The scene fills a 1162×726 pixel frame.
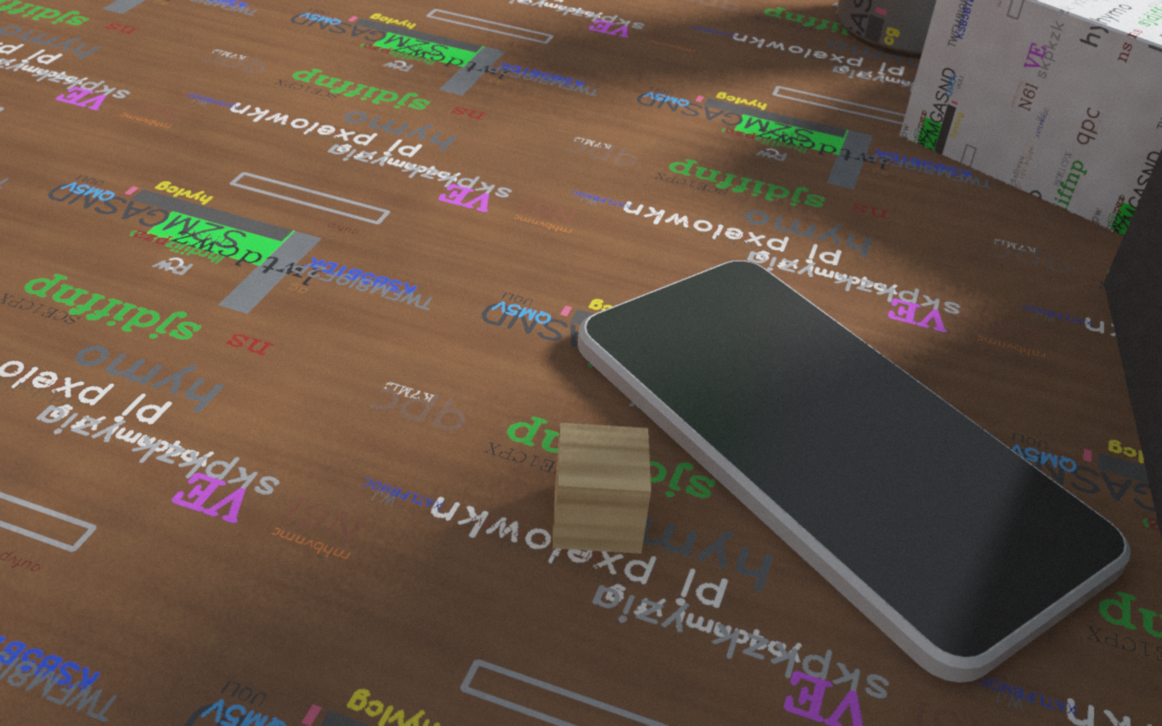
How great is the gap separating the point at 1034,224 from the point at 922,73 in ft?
0.24

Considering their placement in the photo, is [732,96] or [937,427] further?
[732,96]

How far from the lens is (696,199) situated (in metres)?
0.42

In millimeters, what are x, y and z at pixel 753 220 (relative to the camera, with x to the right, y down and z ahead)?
(60, -49, 416)

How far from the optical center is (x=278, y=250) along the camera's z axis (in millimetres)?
382

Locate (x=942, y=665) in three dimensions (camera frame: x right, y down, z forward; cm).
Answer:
(8.1, 6.8, 26.9)

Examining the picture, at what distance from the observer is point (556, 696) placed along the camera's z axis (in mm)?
262

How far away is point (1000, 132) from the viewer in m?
0.44

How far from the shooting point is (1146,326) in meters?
0.35

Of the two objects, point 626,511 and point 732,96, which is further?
point 732,96

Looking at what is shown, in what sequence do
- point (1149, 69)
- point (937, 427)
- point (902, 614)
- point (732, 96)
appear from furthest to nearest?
point (732, 96), point (1149, 69), point (937, 427), point (902, 614)

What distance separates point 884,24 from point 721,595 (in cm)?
32.3

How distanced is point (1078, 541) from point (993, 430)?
0.163 feet

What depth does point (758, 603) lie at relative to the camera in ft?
0.94

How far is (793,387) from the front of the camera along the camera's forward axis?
33.5 centimetres

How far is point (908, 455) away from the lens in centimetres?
31.7

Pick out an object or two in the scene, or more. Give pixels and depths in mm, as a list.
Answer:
- cube (601, 488): 281 mm

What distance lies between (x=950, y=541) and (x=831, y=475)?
33mm
